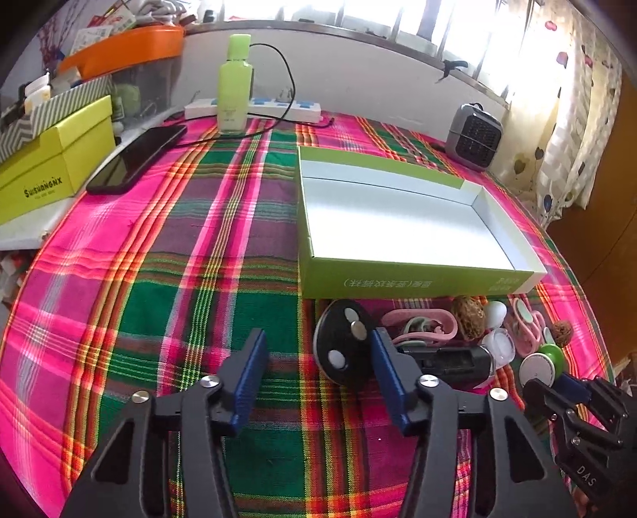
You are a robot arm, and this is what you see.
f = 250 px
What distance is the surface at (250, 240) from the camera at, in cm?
17
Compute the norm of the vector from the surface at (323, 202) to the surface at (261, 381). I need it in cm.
16
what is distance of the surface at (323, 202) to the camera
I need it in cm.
21
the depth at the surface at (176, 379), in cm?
10
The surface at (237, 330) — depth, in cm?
13
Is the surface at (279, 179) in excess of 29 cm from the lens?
no
